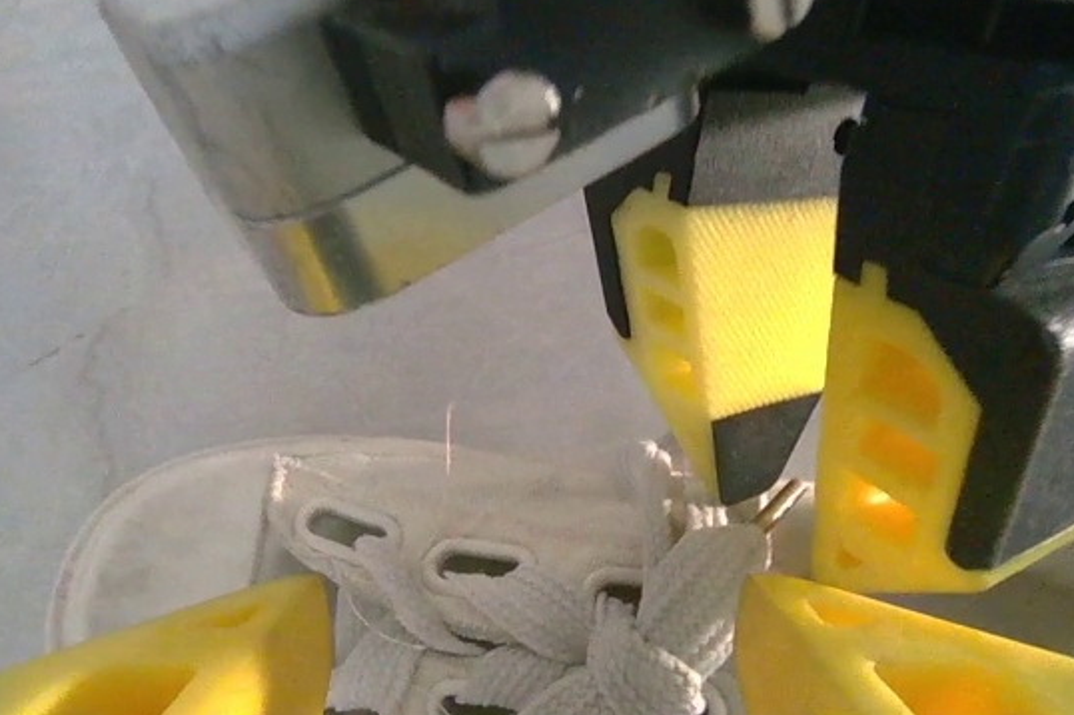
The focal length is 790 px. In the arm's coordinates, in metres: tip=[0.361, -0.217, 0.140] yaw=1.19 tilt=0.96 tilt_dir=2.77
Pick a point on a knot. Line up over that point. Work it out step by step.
Knot: at (647, 684)
Where the gripper would land: (538, 664)
Error right in the image ≈ 0.016 m
Error up in the image ≈ -0.005 m
Image right, in the arm's axes = (cos(yaw), sin(yaw)) = (cos(1.19), sin(1.19)) = (0.372, 0.928)
Image up, in the arm's axes = (-sin(yaw), cos(yaw)) = (-0.928, 0.372)
Move = error right × image right + error up × image up = 0.016 × (0.372, 0.928) + (-0.005) × (-0.928, 0.372) = (0.011, 0.013) m
Target = tip + move = (0.361, -0.217) + (0.011, 0.013) = (0.372, -0.204) m
Length of the move = √(0.011² + 0.013²) = 0.017 m
Lined up before moving (within 0.02 m)? 0.017 < 0.02, so yes
